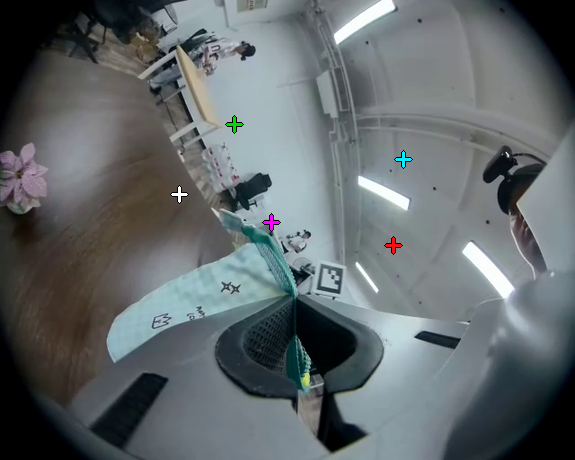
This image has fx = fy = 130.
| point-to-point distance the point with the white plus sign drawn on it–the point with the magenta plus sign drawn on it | 3.36 m |
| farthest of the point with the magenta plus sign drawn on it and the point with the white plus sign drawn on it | the point with the magenta plus sign drawn on it |
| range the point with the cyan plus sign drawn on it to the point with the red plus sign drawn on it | 2.49 m |
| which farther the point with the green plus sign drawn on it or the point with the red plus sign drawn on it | the point with the red plus sign drawn on it |
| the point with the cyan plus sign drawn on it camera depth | 2.09 m |
